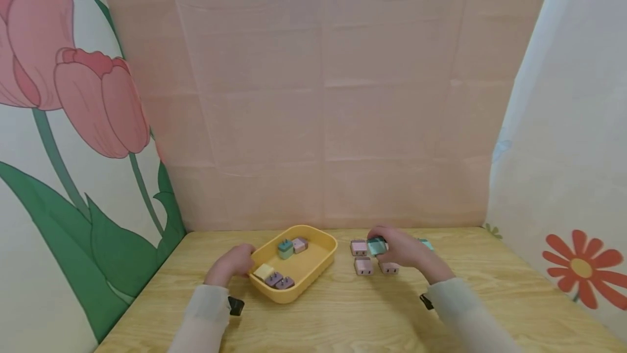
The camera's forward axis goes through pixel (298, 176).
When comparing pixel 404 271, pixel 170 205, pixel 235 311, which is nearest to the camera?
pixel 235 311

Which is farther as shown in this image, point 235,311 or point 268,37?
point 268,37

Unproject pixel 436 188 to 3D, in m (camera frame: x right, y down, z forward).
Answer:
(0.429, 0.040, 0.724)

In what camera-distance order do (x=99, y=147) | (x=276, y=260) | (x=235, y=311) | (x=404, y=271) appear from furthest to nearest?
(x=276, y=260) → (x=404, y=271) → (x=99, y=147) → (x=235, y=311)

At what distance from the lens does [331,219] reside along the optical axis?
795mm

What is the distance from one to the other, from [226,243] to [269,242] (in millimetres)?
202

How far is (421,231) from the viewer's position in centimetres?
75.3

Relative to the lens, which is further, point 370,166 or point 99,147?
point 370,166

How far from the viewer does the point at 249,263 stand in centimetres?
53.7

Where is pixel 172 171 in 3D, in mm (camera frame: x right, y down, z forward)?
(-397, -18, 728)

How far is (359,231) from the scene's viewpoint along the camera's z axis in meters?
0.797

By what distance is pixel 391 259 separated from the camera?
0.500m

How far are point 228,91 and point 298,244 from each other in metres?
0.508

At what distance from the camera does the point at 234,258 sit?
0.496m

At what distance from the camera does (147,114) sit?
2.135 feet

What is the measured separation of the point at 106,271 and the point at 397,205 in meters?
0.788

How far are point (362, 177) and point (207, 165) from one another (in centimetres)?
46.9

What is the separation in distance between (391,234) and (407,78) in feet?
1.397

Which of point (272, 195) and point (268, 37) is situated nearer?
point (268, 37)

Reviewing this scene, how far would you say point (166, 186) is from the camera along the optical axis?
28.41 inches

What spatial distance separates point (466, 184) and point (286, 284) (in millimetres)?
629

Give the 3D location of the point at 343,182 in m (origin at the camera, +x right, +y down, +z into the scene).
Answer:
(0.139, 0.019, 0.720)

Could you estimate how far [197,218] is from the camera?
0.806m
